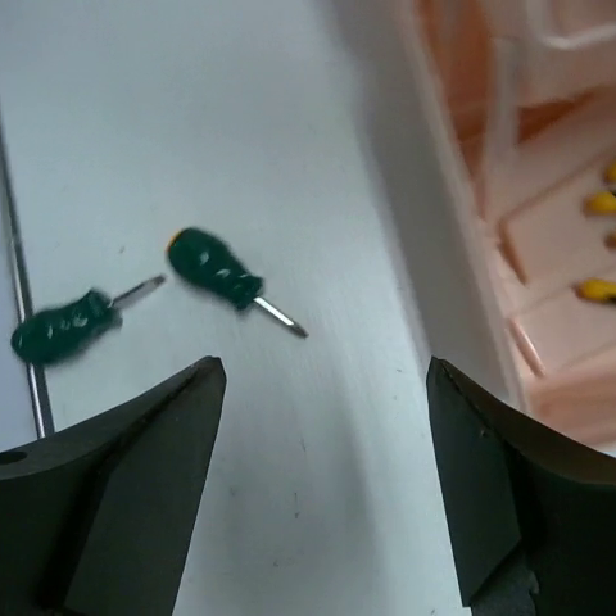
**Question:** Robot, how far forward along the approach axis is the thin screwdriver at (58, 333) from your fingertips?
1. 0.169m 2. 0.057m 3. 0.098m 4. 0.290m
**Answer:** 3.

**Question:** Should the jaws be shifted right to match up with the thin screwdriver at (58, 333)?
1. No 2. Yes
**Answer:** 1.

